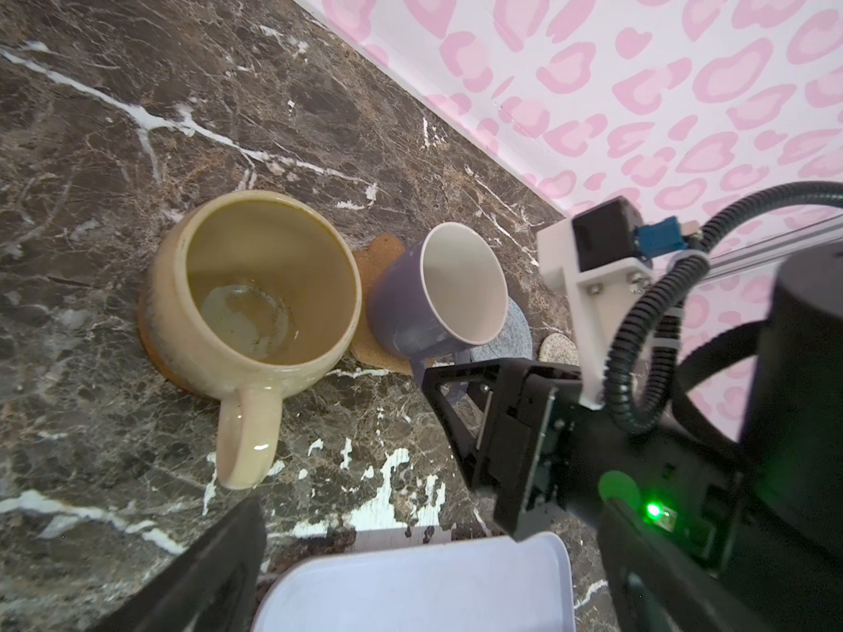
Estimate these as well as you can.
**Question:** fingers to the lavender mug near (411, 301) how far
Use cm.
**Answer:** 16.3 cm in a straight line.

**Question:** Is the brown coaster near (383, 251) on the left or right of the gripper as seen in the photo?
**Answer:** Left for the brown coaster near (383, 251).

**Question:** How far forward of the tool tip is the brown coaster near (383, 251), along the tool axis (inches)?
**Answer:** Around 10.1 in forward.

